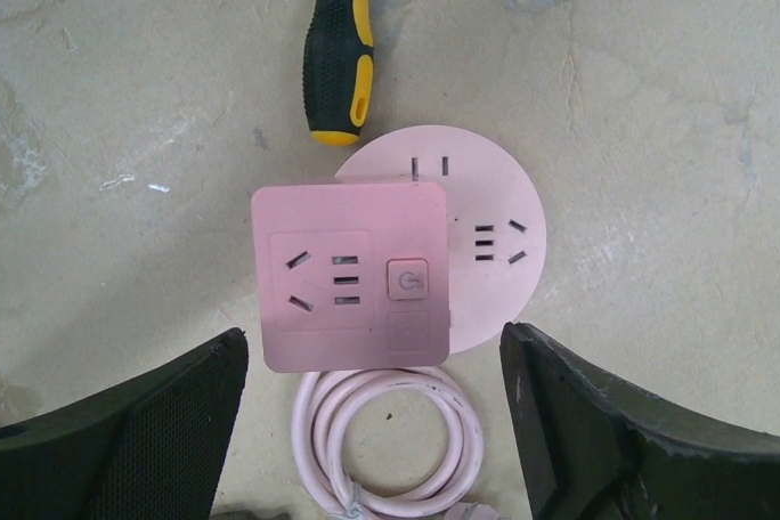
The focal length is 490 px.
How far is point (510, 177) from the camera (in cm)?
21.1
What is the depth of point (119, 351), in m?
0.238
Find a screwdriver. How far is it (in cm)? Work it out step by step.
Pixel: (338, 53)
Endpoints: (303, 59), (372, 59)
Size in the image = 372 − 303 = 69 px
True size ≈ 2.7 cm
Depth = focal length × true size ÷ size in the image = 490 × 2.7 ÷ 69 = 19.2 cm
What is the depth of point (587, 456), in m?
0.085
